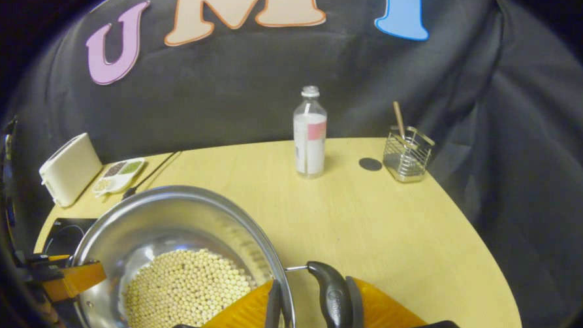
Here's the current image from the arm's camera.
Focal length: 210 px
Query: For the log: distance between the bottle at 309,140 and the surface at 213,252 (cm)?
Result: Roughly 27.5 centimeters
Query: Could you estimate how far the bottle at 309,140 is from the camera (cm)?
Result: Roughly 39.1 centimeters
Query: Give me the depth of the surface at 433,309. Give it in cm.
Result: Roughly 16.4 centimeters
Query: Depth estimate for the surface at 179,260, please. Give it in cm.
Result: Roughly 19.3 centimeters
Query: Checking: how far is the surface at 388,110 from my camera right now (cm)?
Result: Roughly 54.4 centimeters
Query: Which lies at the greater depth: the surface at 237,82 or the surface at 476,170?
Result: The surface at 476,170
